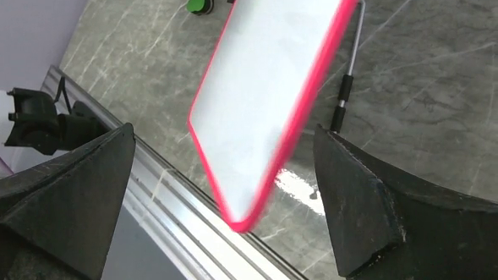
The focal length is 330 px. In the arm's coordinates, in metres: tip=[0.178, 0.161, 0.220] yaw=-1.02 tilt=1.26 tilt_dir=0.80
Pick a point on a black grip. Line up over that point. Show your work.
Black grip: pixel (347, 89)
Going straight down, the gripper lands at: (270, 144)
Error right in the image ≈ -0.015 m, after correcting for the viewing angle (in raw pixels, the point is right of the landing spot)
Error up in the image ≈ 0.076 m
Image right, in the arm's axes = (cos(yaw), sin(yaw)) = (cos(-1.02), sin(-1.02)) = (0.523, -0.852)
Image up, in the arm's axes = (-sin(yaw), cos(yaw)) = (0.852, 0.523)
Move = error right * image right + error up * image up = -0.015 * (0.523, -0.852) + 0.076 * (0.852, 0.523) = (0.057, 0.053) m
Goal = tip + move = (0.178, 0.161) + (0.057, 0.053) = (0.235, 0.214) m
Distance to move = sqrt(0.057^2 + 0.053^2) = 0.078 m
Lined up already (within 0.02 m)? 0.078 >= 0.02, so no
